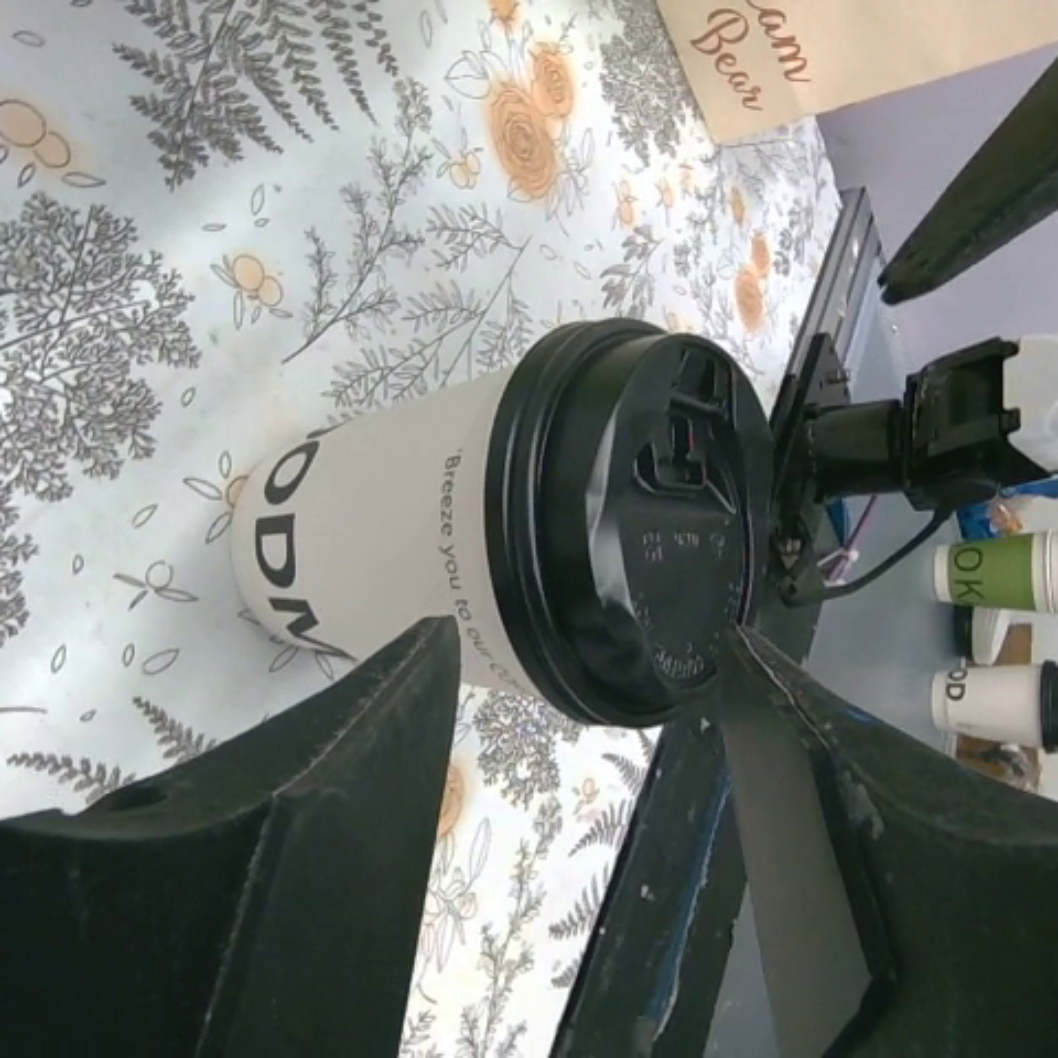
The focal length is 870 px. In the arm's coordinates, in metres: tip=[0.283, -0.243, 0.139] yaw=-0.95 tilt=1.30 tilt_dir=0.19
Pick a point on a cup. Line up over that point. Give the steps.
Cup: pixel (547, 501)
Where the gripper would land: (522, 644)
Offset right in the image: about -0.003 m
Offset up in the image: about 0.025 m
Image right, in the arm's axes = (cos(yaw), sin(yaw)) = (cos(-0.95), sin(-0.95)) = (0.582, -0.813)
Image up, in the arm's axes = (-sin(yaw), cos(yaw)) = (0.813, 0.582)
Move = offset right * image right + offset up * image up = -0.003 * (0.582, -0.813) + 0.025 * (0.813, 0.582) = (0.019, 0.017) m
Goal = tip + move = (0.283, -0.243) + (0.019, 0.017) = (0.302, -0.226) m
Distance to move = sqrt(0.019^2 + 0.017^2) = 0.025 m
Lined up already (within 0.02 m)? 0.025 >= 0.02, so no
